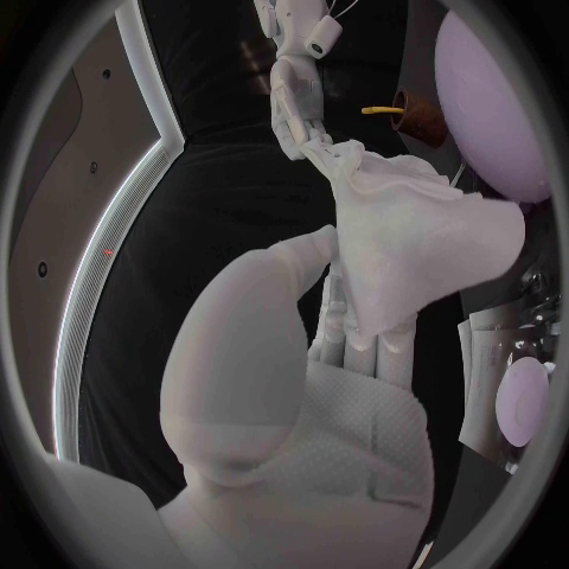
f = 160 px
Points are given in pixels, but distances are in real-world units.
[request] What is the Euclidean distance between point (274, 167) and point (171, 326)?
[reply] 84.5 cm
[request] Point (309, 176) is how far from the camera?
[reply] 77.8 cm
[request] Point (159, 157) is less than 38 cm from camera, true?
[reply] no
